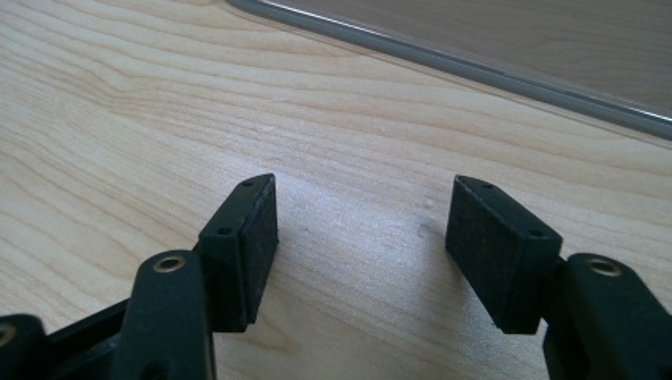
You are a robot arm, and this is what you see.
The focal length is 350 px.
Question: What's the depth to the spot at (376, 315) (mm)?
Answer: 96mm

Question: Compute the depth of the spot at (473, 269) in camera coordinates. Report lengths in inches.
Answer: 3.2in

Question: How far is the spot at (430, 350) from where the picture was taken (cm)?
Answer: 9.1cm

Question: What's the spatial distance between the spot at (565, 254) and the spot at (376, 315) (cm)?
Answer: 6.2cm

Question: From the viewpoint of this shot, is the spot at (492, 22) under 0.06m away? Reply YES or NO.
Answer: NO

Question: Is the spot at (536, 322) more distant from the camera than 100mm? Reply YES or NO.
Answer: NO

